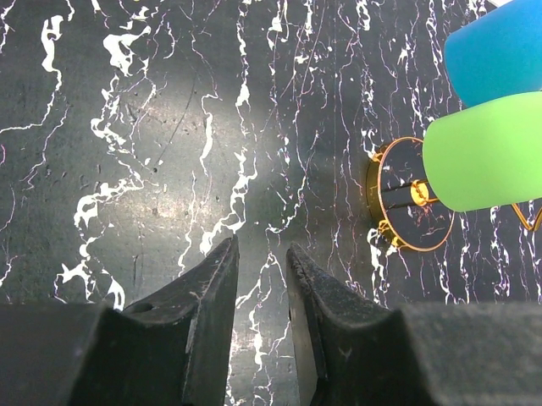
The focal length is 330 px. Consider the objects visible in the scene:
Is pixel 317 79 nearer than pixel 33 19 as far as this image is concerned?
No

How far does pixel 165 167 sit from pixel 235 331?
6.65 inches

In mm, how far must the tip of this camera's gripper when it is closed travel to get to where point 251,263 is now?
189

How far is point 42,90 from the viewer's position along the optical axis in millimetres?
267

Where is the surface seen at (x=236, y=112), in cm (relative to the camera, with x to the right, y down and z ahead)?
(-3.0, -9.8, 34.9)

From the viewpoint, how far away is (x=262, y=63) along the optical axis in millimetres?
373

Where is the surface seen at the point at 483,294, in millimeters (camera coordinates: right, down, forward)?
(341, 140, 512)

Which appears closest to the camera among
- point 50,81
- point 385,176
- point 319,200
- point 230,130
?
point 50,81

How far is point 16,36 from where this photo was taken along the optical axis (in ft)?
0.862

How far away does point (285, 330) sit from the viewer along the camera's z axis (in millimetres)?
342

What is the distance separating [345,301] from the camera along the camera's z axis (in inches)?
3.12

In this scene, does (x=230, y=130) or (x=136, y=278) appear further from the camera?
(x=230, y=130)

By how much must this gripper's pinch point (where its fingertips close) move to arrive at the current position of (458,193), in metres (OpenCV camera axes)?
(0.150, -0.028, 0.103)

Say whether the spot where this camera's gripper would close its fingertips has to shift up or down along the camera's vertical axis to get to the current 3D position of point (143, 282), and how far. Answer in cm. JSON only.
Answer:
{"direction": "down", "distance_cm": 4.8}

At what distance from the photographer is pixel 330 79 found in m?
0.420

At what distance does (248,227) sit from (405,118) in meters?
0.302

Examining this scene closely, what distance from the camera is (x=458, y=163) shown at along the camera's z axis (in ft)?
0.788

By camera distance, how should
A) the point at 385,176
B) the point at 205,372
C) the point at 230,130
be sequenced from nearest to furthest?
the point at 205,372 < the point at 230,130 < the point at 385,176

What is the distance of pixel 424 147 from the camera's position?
10.33 inches

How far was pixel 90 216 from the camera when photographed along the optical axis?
0.271 metres

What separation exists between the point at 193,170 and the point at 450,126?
8.71 inches

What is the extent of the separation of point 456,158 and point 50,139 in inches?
12.41

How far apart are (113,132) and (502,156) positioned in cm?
30.0

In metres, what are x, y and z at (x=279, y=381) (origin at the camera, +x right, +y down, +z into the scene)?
(0.015, 0.177, 0.331)

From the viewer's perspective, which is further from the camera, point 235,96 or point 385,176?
point 385,176

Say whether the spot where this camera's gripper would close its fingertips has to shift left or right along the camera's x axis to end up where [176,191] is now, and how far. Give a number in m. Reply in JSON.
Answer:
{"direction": "left", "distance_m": 0.080}
